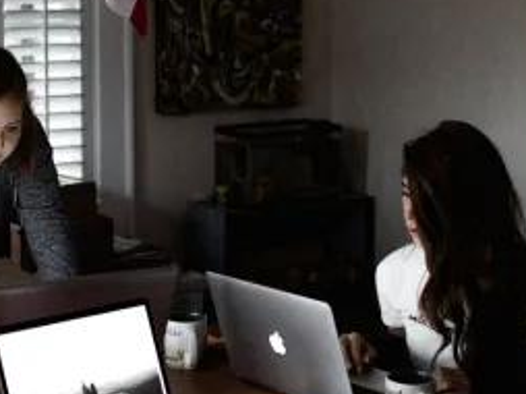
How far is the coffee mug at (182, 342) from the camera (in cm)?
326.4
